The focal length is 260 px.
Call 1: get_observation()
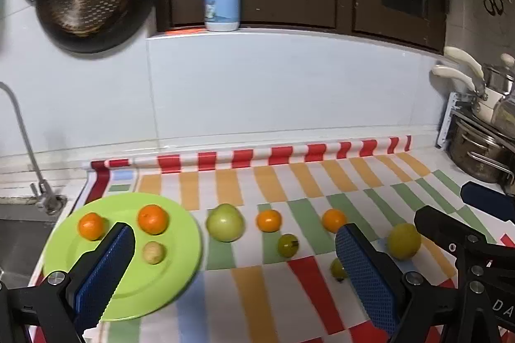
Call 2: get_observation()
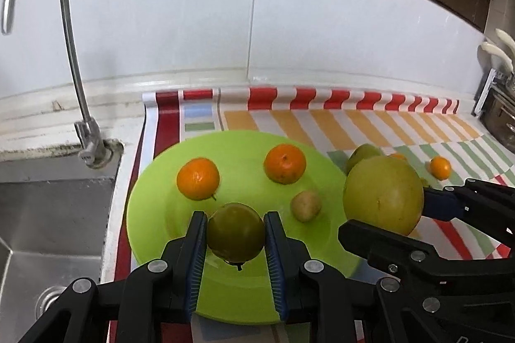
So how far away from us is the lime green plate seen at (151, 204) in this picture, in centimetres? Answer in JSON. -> {"result_cm": 22.0}
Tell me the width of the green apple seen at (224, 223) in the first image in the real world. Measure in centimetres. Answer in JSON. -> {"result_cm": 4.9}
